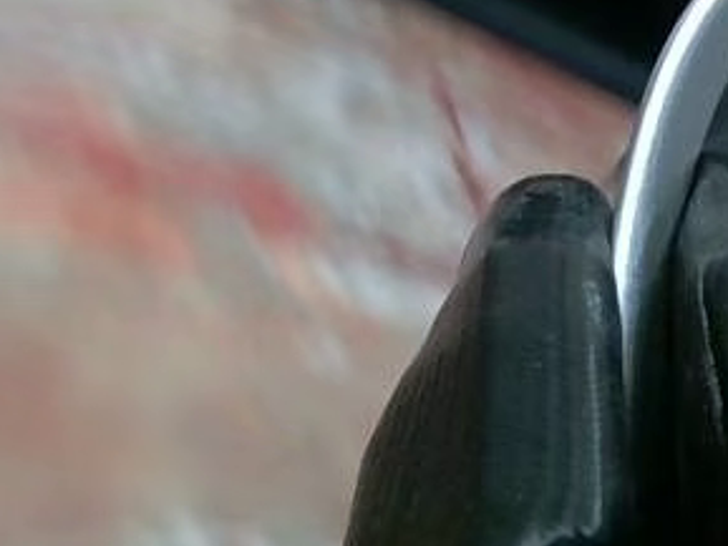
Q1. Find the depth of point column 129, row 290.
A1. The distance between the camera and point column 129, row 290 comes out to 363 mm.

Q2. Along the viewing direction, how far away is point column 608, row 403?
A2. The camera sees point column 608, row 403 at a depth of 62 mm.

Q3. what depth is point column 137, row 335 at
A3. The scene depth at point column 137, row 335 is 345 mm.

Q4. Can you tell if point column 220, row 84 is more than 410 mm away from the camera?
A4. Yes.

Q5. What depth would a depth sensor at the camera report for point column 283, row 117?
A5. The camera is separated from point column 283, row 117 by 516 mm.

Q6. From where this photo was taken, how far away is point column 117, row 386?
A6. Point column 117, row 386 is at a depth of 324 mm.

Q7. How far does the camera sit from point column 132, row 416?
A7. Point column 132, row 416 is at a depth of 315 mm.

